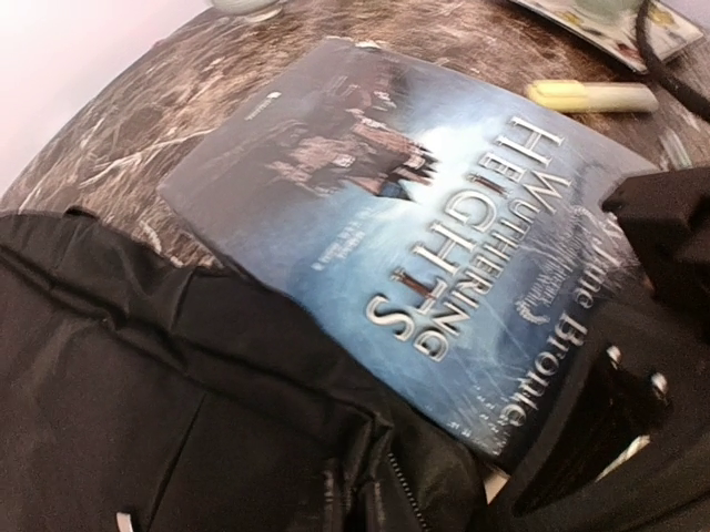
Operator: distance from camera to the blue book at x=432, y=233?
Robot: around 138 mm
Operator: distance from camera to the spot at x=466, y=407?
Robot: around 109 mm
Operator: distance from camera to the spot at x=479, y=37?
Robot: around 294 mm
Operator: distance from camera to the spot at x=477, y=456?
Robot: around 103 mm
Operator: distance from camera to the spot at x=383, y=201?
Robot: around 149 mm
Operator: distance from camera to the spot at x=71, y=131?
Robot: around 370 mm
